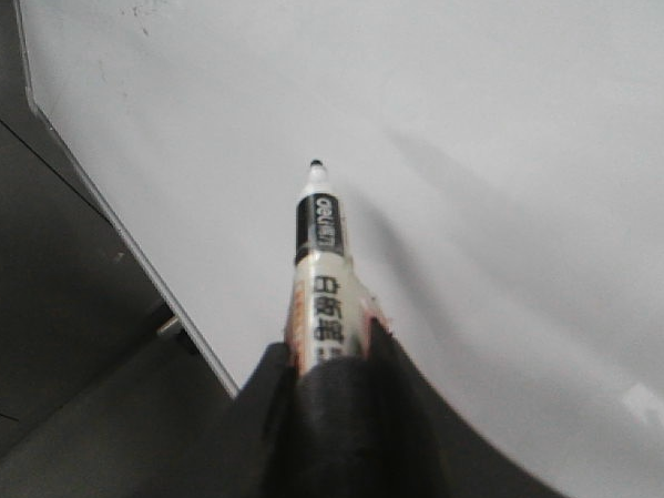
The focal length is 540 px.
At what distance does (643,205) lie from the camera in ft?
0.523

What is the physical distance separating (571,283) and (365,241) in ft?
0.332

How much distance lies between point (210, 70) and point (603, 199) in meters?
0.239

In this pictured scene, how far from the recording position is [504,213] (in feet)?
0.642

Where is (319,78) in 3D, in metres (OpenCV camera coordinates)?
(-0.006, -0.080, 0.253)

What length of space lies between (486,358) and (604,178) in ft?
0.291

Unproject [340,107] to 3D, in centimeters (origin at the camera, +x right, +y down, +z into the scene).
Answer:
(0.4, -6.5, 24.8)

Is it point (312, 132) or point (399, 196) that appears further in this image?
point (312, 132)

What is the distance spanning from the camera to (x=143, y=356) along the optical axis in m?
1.303

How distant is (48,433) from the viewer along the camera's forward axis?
1259mm

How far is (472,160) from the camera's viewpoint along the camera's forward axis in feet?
0.657

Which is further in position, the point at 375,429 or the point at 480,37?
the point at 480,37

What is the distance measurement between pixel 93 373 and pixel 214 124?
1.110 m

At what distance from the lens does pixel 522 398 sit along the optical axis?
0.213 metres

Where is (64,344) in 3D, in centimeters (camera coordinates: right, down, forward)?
(-56.0, 19.9, 115.3)

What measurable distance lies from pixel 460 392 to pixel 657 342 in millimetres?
90

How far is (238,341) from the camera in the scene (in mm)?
411

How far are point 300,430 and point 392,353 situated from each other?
0.029 metres

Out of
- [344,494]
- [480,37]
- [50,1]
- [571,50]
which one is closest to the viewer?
[344,494]

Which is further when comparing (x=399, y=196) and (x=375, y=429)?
(x=399, y=196)

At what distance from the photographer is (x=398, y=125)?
0.224 metres

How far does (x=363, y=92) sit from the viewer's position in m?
0.234

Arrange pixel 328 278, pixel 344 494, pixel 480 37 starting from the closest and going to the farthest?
pixel 344 494 < pixel 328 278 < pixel 480 37
